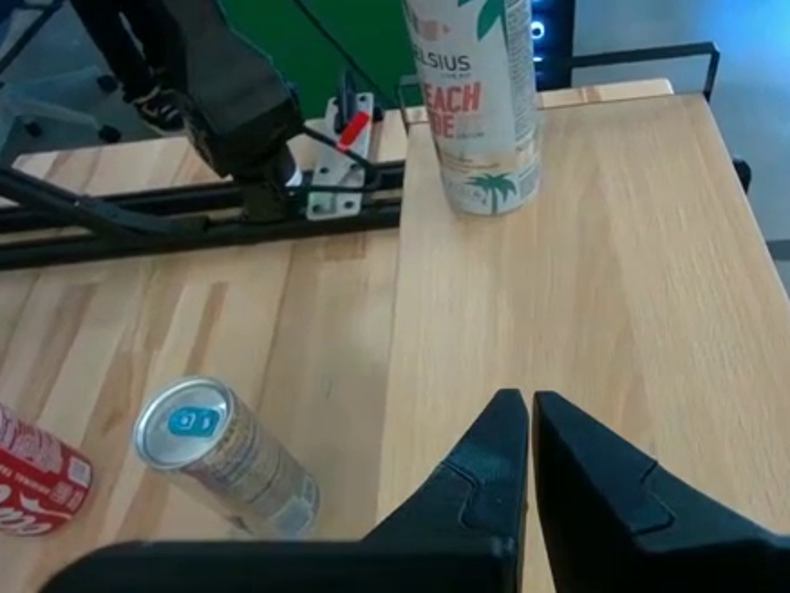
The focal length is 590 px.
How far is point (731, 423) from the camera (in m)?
0.250
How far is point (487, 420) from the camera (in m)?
0.091
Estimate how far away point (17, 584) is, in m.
0.394
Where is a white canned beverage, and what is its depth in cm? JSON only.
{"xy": [469, 33], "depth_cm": 25.2}
